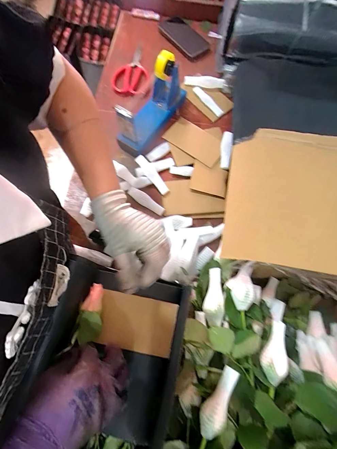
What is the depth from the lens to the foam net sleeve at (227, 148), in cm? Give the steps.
Edges: (228, 131), (224, 169)
Actual size across the line of sight ≈ 8.8 cm
Size in pixels = √((228 − 224)² + (169 − 131)²) = 38 px
Focal length ≈ 230 px
Distance from the camera = focal length × actual size ÷ size in pixels = 230 × 8.8 ÷ 38 = 53.3 cm
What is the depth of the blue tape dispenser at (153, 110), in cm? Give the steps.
Edges: (178, 69), (119, 144)
Actual size across the line of sight ≈ 20.8 cm
Size in pixels = √((178 − 119)² + (144 − 69)²) = 95 px
Distance from the camera = focal length × actual size ÷ size in pixels = 230 × 20.8 ÷ 95 = 50.4 cm
